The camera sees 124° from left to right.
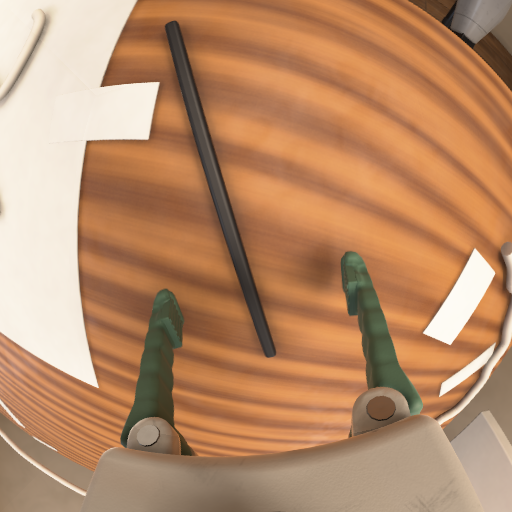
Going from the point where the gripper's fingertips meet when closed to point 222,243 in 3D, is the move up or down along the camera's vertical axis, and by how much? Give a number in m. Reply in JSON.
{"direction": "up", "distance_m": 0.035}

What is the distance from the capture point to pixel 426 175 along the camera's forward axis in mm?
171

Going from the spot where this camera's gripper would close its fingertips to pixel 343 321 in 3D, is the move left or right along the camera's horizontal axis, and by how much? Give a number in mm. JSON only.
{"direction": "right", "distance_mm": 85}

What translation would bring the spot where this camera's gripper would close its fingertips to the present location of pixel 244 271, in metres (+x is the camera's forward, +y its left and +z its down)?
(0.011, 0.011, -0.013)

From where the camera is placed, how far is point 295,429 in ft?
0.94

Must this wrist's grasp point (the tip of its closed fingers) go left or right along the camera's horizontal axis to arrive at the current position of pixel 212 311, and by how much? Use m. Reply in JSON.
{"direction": "left", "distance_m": 0.042}

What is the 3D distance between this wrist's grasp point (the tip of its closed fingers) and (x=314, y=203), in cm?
8.0

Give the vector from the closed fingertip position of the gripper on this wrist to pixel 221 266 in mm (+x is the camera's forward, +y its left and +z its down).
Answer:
(22, 31, -16)

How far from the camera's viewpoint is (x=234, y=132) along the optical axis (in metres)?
0.16

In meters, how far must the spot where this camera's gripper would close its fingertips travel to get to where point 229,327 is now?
0.07

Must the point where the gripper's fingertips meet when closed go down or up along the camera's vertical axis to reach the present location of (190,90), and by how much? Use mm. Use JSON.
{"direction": "up", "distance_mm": 145}

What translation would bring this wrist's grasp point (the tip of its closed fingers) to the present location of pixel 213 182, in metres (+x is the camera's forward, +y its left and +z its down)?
(-0.012, 0.032, -0.078)

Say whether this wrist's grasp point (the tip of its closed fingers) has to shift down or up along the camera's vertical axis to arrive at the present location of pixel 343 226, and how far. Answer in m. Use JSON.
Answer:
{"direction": "up", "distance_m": 0.050}

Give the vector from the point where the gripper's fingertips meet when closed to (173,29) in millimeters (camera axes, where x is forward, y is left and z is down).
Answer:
(-57, 67, -204)

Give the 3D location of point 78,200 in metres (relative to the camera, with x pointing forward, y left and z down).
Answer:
(0.172, 0.163, -0.051)

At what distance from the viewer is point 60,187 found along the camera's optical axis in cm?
16.6

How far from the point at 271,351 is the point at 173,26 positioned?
0.986 feet

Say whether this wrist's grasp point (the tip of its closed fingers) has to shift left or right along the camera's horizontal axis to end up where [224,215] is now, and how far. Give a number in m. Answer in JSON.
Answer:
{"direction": "left", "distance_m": 0.025}
